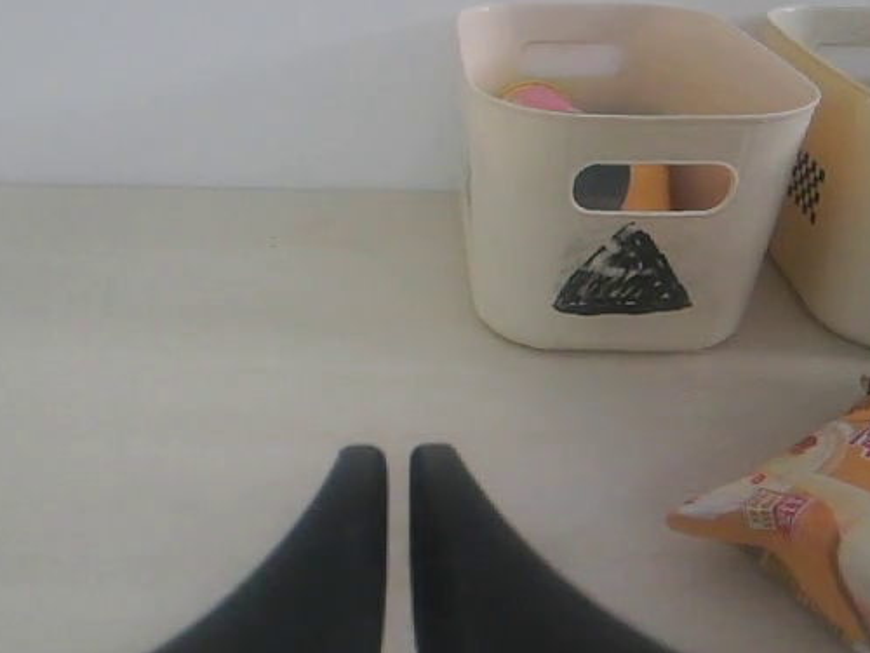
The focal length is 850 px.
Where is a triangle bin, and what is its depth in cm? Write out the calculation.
Position in the image: (521, 242)
Edges: (465, 177), (789, 177)
Size in pixels = 789 - 465 = 324 px
Actual size ≈ 16.4 cm
Depth = focal length × actual size / size in pixels = 850 × 16.4 / 324 = 43.0 cm
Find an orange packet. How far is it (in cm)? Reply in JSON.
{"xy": [856, 538], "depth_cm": 30.7}
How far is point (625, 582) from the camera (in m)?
0.349
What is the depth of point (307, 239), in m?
0.611
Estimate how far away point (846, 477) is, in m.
0.336
